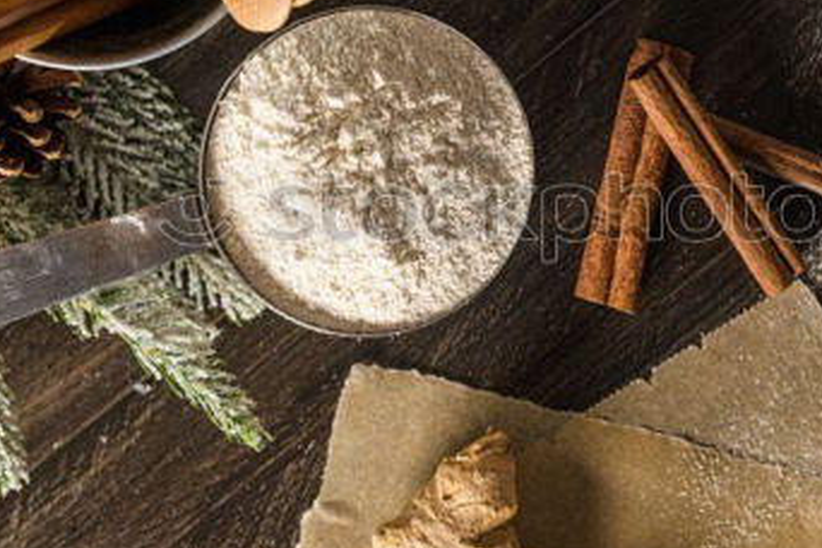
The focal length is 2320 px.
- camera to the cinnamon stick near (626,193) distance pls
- 676 mm
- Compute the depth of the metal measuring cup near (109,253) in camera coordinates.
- 647 mm
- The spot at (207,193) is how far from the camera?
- 645 mm
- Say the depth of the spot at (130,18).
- 571 mm
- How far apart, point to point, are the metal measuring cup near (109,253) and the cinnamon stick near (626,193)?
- 149 mm
